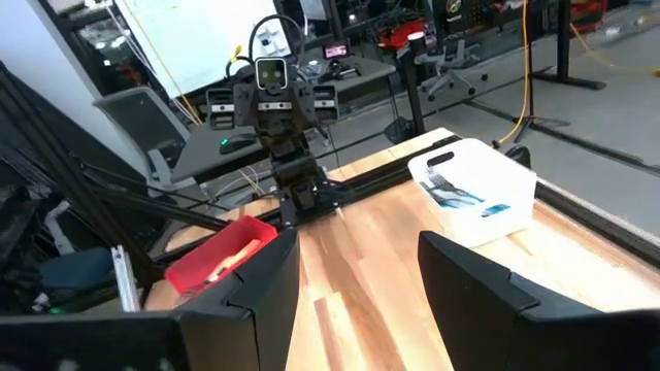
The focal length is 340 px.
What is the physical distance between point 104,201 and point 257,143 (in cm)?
51.8

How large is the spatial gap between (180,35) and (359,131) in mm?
1778

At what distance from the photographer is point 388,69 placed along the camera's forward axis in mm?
1066

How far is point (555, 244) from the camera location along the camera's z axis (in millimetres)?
469

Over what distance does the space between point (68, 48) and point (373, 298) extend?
3.41 meters

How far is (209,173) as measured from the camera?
3.462 ft

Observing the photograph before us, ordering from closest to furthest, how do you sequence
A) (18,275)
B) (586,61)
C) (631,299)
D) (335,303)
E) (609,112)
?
(631,299) < (335,303) < (18,275) < (609,112) < (586,61)

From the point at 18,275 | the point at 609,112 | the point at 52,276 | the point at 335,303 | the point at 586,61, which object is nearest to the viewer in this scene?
the point at 335,303

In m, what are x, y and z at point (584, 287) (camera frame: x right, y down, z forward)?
(0.304, 0.125, 0.404)

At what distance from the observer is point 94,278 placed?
1.50 m

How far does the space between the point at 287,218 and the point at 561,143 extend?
2.19m

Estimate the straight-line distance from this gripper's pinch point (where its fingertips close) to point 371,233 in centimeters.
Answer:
51.8

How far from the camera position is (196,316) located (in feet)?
0.13

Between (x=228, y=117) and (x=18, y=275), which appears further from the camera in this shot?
(x=18, y=275)

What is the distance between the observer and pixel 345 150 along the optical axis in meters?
3.12

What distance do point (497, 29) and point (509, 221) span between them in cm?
251.9

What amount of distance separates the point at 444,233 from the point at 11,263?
813 mm

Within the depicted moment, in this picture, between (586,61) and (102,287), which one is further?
(586,61)

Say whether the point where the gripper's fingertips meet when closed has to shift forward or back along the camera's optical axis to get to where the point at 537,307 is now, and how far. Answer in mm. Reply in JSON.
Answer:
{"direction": "back", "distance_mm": 49}

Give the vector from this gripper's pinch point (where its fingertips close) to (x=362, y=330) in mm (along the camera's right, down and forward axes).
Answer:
(25, 178, 340)

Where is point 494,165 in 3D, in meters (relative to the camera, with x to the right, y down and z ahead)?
(0.270, -0.033, 0.567)

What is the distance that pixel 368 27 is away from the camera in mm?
3001

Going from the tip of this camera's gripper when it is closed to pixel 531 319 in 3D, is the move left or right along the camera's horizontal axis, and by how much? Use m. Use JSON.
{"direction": "right", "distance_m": 0.023}

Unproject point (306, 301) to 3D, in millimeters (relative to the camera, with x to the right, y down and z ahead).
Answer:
(-46, 184, 524)

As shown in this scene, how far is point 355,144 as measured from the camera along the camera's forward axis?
3.17 meters

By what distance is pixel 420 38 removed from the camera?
223.6cm

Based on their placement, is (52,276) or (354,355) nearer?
(354,355)
